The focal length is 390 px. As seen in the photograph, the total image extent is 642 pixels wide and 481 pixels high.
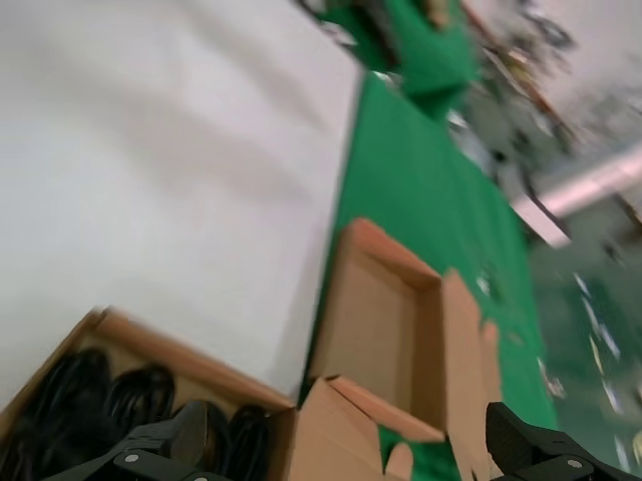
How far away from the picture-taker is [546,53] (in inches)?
194.43

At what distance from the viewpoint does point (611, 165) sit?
2.640 metres

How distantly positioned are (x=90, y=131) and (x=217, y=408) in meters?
0.297

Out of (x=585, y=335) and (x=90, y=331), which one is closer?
(x=90, y=331)

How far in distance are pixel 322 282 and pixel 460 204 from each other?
21.40 inches

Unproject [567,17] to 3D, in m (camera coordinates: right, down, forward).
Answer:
(2.916, -2.699, 4.640)

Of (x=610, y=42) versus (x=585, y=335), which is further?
(x=610, y=42)

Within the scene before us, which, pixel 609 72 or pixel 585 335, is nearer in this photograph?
pixel 585 335

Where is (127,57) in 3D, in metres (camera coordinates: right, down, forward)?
(-0.233, -0.222, 0.464)

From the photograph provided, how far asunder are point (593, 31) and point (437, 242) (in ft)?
18.264

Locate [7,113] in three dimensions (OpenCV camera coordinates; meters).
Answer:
(-0.281, -0.116, 0.346)

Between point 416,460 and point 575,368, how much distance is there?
300.5 centimetres

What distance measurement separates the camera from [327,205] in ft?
1.941

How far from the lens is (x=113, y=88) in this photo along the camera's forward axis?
43.2 cm

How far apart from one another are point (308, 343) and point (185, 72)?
1.266 ft

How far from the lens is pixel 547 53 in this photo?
16.195 feet

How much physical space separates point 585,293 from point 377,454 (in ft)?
13.478

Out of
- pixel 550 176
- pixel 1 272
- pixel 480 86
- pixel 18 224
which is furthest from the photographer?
pixel 480 86

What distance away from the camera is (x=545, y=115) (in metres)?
5.445

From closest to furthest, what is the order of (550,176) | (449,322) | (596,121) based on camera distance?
1. (449,322)
2. (550,176)
3. (596,121)

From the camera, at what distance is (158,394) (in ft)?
1.005

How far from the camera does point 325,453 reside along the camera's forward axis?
0.374 meters

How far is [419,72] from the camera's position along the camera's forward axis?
1.461 m
